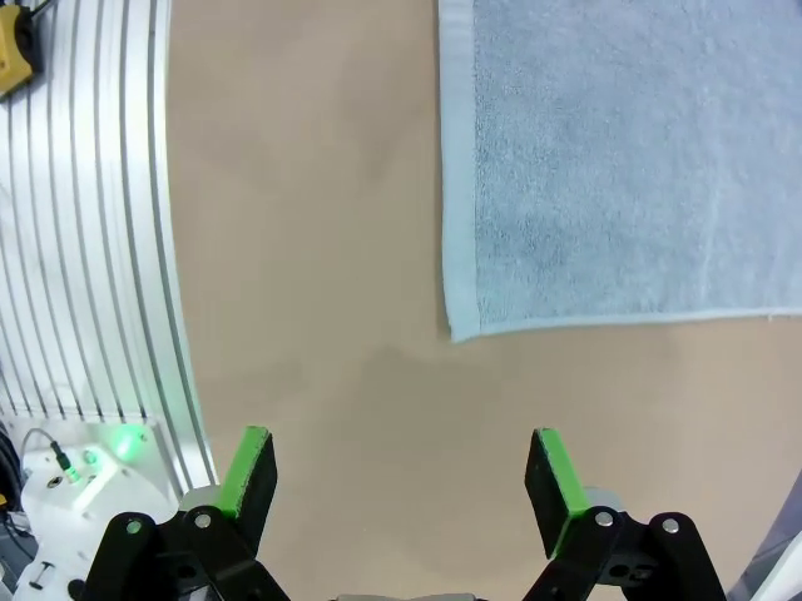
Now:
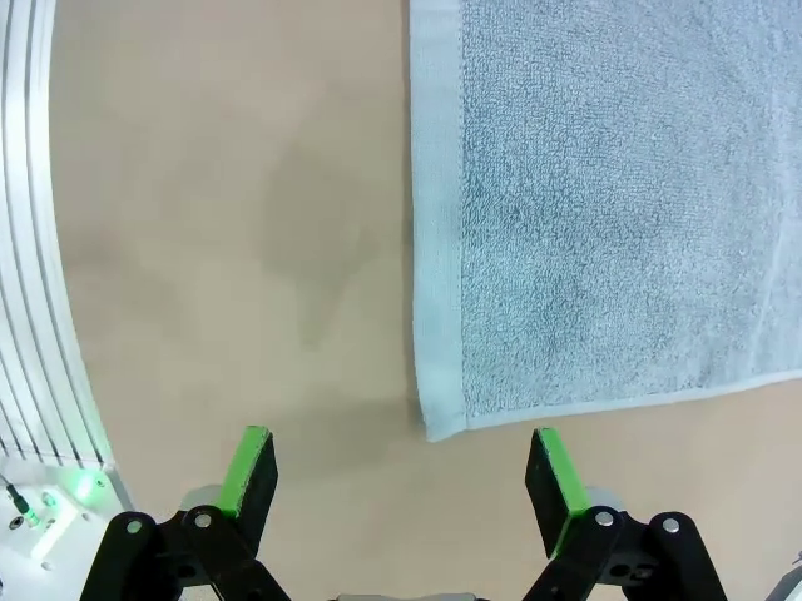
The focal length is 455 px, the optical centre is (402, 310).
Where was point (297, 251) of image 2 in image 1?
[363, 196]
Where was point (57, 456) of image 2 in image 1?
[100, 415]
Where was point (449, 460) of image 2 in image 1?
[467, 360]
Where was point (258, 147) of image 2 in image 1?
[338, 124]
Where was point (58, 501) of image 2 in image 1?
[99, 458]
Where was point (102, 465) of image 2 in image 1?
[145, 420]
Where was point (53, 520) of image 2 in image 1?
[93, 476]
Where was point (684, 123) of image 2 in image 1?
[630, 111]
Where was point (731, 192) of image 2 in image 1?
[670, 160]
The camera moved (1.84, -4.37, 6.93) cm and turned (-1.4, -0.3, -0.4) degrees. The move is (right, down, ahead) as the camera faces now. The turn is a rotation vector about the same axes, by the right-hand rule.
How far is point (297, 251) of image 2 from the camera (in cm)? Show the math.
In image 1: (363, 196)
Lens distortion: small
With the camera's turn undone = (363, 196) rotated by (1.4, 0.3, 0.4) degrees = (366, 184)
Shift in x = 366 - 297 = 69 px
Pixels from centre = 366 - 402 = -36 px
Depth = (focal length * move right - pixels from centre * move ahead) / shift = (455 * 1.84 - (-36) * 6.93) / 69 = (837.2 - (-249.48)) / 69 = 1086.68 / 69 = 15.7 cm
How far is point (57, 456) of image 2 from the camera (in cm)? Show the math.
In image 1: (100, 415)
Lens distortion: too large to triangulate
Estimated depth: about 34.3 cm
